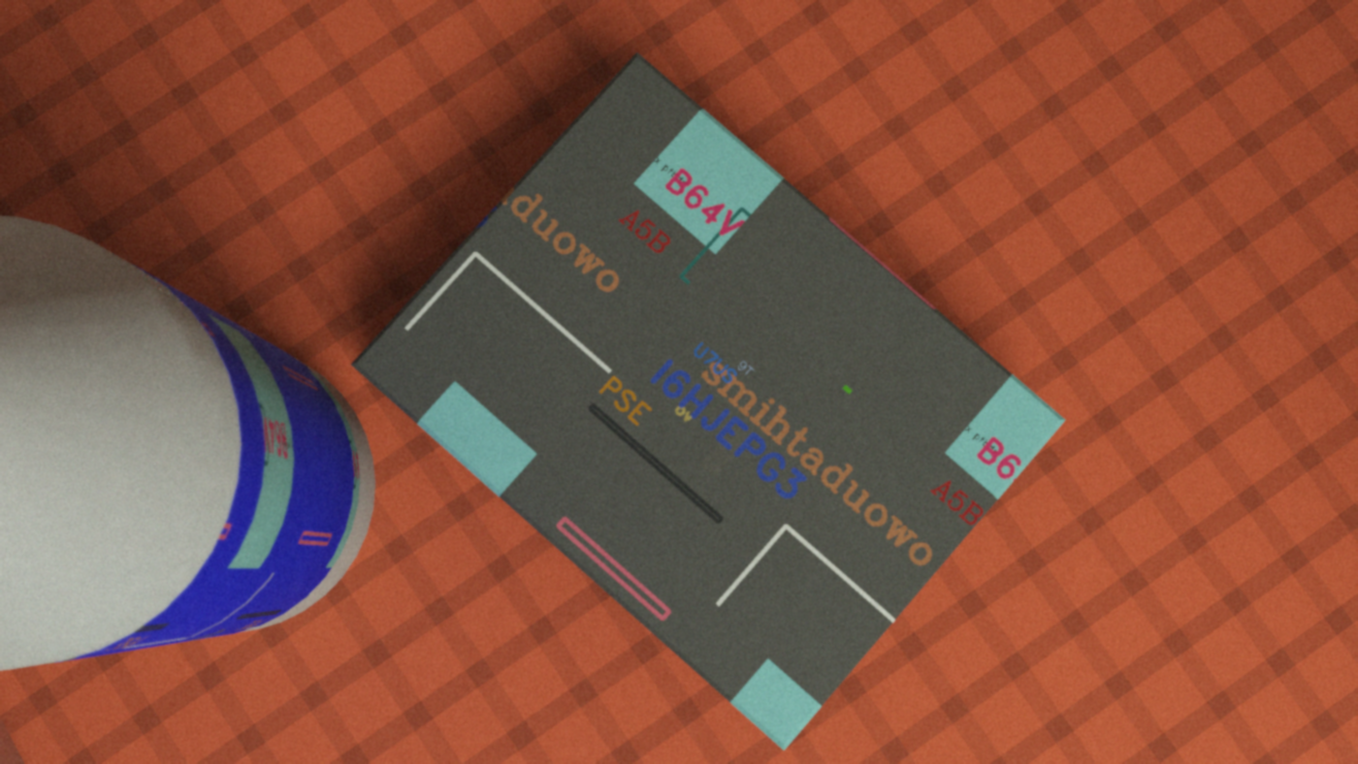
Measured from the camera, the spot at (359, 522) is twenty-seven centimetres away.
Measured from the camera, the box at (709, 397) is twenty-five centimetres away.
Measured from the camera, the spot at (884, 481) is twenty-five centimetres away.
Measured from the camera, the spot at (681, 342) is twenty-five centimetres away.
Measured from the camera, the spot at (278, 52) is twenty-nine centimetres away.
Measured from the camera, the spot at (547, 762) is twenty-seven centimetres away.
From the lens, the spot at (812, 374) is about twenty-five centimetres away.
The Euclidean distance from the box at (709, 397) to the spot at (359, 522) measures seven centimetres.
